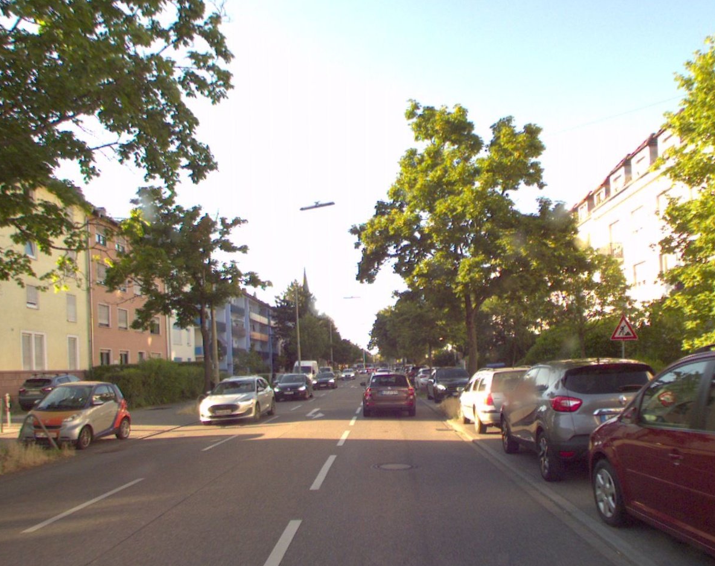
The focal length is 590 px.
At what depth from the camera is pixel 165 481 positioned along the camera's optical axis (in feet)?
28.0

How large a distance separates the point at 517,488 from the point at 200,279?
77.2ft

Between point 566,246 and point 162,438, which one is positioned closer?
point 162,438

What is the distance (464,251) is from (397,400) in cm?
542

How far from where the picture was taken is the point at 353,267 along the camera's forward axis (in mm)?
19201

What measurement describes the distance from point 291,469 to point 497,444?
429cm

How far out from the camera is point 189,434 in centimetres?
1631

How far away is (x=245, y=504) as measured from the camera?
6.58 m

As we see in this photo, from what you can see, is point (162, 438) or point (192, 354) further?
point (192, 354)

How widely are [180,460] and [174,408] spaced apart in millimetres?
18595

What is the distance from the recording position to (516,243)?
15.5 metres

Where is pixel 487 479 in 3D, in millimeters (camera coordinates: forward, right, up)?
(7792, 1787, -2677)

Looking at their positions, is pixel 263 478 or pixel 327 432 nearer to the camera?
pixel 263 478

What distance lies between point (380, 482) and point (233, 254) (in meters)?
19.2

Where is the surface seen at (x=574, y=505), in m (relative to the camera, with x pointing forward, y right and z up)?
(6.03, 2.34, -2.37)

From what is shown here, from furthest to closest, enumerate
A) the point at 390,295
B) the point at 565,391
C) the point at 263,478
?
the point at 390,295 > the point at 263,478 > the point at 565,391

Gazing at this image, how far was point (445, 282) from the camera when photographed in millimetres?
17486

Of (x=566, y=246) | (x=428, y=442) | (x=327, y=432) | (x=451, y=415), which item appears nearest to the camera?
(x=428, y=442)

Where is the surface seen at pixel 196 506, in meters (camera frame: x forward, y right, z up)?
(6.54, -1.88, -2.54)

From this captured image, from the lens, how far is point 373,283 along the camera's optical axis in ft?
66.7

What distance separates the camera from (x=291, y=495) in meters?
6.93

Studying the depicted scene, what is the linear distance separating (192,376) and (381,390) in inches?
765

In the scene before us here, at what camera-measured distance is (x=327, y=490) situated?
7.20 meters
